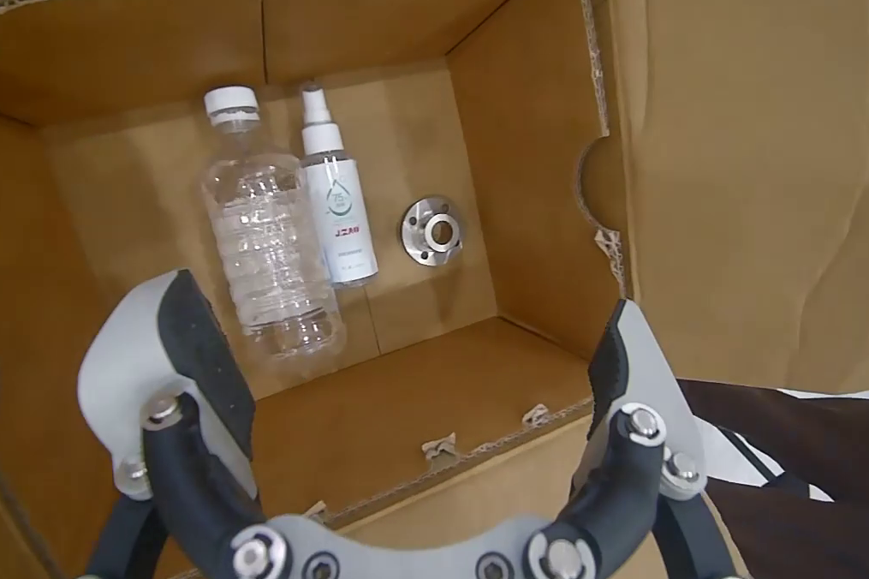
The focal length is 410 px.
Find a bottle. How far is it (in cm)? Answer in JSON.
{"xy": [253, 184], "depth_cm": 26.3}
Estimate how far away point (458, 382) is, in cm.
27.4
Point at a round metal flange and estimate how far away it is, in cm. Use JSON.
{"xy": [432, 224], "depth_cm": 30.9}
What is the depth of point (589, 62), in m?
0.200
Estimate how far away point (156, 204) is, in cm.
26.8
